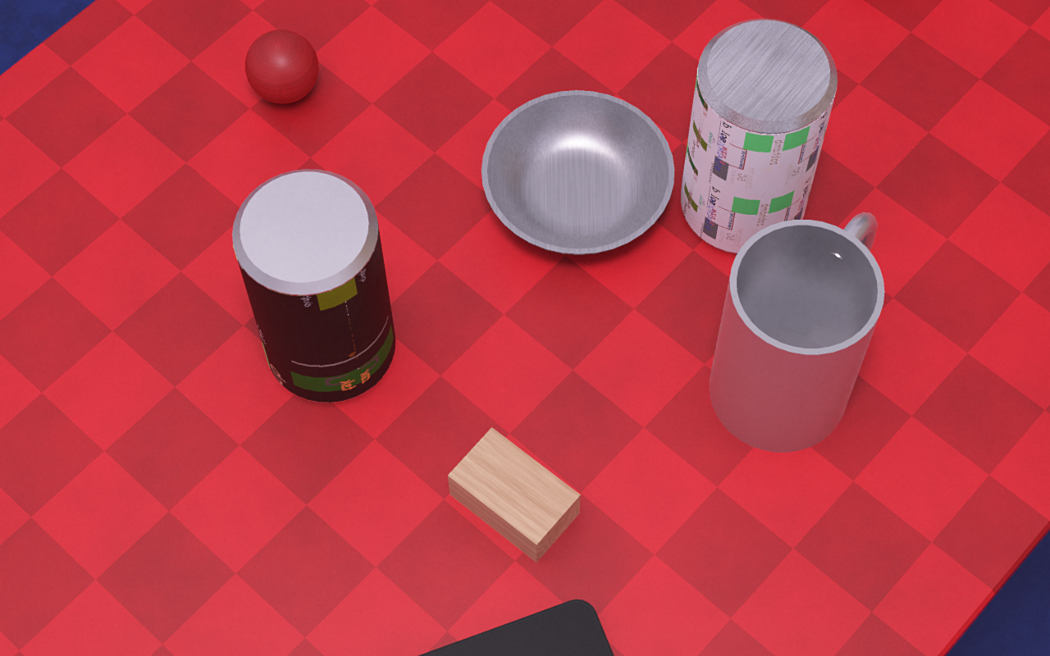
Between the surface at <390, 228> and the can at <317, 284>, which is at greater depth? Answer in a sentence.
From the camera's viewpoint, the farther of the surface at <390, 228> and the can at <317, 284> is the surface at <390, 228>.
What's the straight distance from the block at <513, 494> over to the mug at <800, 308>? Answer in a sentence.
The distance of the block at <513, 494> from the mug at <800, 308> is about 172 mm.
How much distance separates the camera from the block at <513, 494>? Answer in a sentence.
The scene depth at the block at <513, 494> is 851 mm.
